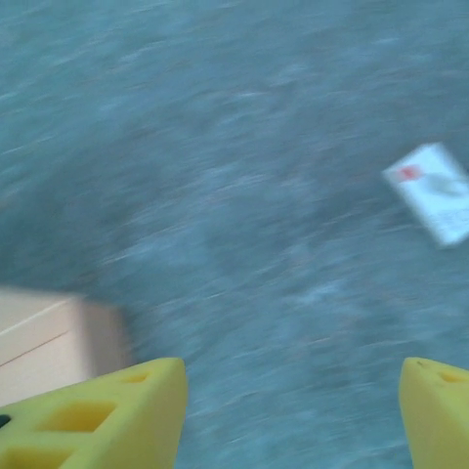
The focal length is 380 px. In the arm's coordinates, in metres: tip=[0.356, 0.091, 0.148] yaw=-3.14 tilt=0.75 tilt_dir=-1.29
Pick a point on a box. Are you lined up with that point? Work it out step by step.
Box: pixel (40, 341)
Spot straight below the gripper: (351, 350)
Offset right in the picture ≈ -0.209 m
Offset up in the picture ≈ 0.004 m
Picture right, in the arm's axes = (cos(yaw), sin(yaw)) = (cos(-3.14), sin(-3.14)) = (-1.000, -0.002)
Picture up, in the arm's axes = (-sin(yaw), cos(yaw)) = (0.002, -1.000)
Move = offset right · picture right + offset up · picture up = -0.209 · (-1.000, -0.002) + 0.004 · (0.002, -1.000) = (0.209, -0.004) m
Goal = tip + move = (0.356, 0.091) + (0.209, -0.004) = (0.565, 0.087) m
Length of the move = √(0.209² + (-0.004)²) = 0.209 m
Lined up (within 0.02 m)? 0.209 ≥ 0.02, so no
